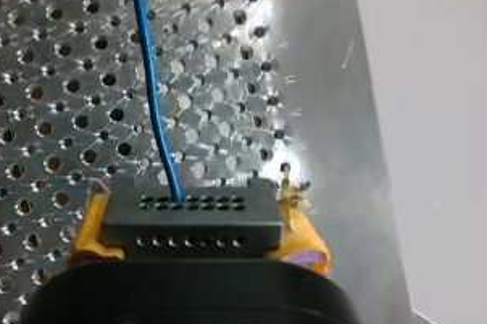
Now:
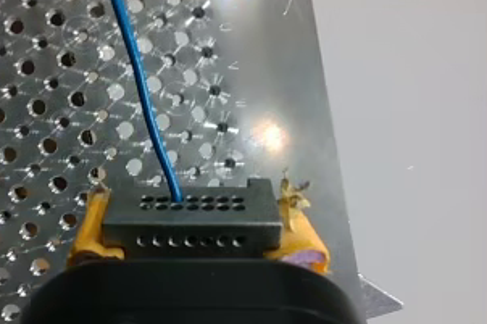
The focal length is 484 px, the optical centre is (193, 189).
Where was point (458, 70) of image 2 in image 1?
out of view
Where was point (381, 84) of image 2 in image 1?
[426, 129]
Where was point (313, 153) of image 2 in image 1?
[367, 193]
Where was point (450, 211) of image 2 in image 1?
out of view
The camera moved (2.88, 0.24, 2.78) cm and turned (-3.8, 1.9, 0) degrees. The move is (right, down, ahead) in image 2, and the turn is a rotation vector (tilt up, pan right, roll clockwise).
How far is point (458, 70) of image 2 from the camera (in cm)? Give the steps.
In image 1: out of view, so can't triangulate
Depth ≈ 30.6 cm
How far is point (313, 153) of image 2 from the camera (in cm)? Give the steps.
In image 1: (367, 193)
Lens distortion: small
Without the rotation = (367, 193) rotated by (3.8, -1.9, 0) degrees = (349, 161)
Parallax in x = 349 - 313 = 36 px
Pixels from centre = 349 - 193 = 156 px
Depth = (focal length * move right - pixels from centre * move ahead) / parallax = (484 * 2.88 - 156 * 2.78) / 36 = (1393.92 - 433.68) / 36 = 960.24 / 36 = 26.7 cm
